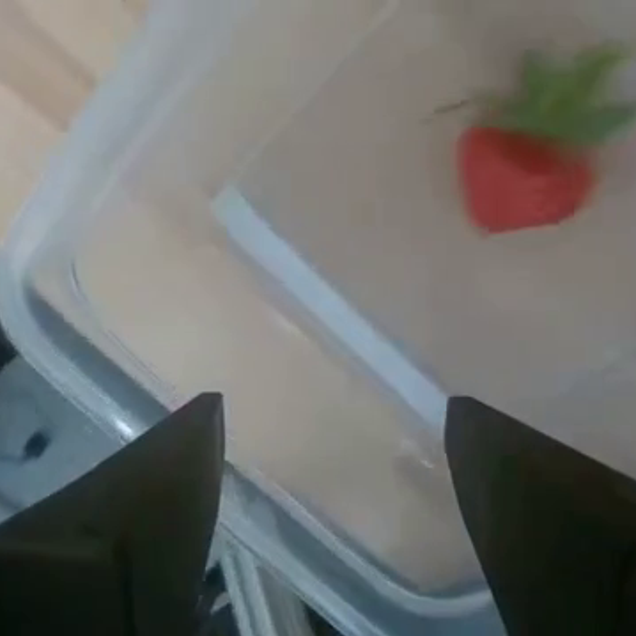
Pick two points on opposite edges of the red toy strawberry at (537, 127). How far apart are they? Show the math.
True size ≈ 3.1 cm
Edges: (503, 100), (592, 170)
Apparent size = sqrt((592 - 503)^2 + (170 - 100)^2) = 113 px
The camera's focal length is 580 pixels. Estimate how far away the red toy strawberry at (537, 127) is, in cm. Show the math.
Depth = focal length * true size / apparent size = 580 * 3.1 / 113 = 15.9 cm
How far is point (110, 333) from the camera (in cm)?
22.6
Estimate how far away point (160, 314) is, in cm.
21.5
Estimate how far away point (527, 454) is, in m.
0.073
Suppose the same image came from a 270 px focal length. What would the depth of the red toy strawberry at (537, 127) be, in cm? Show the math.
Depth = focal length * true size / apparent size = 270 * 3.1 / 113 = 7.4 cm
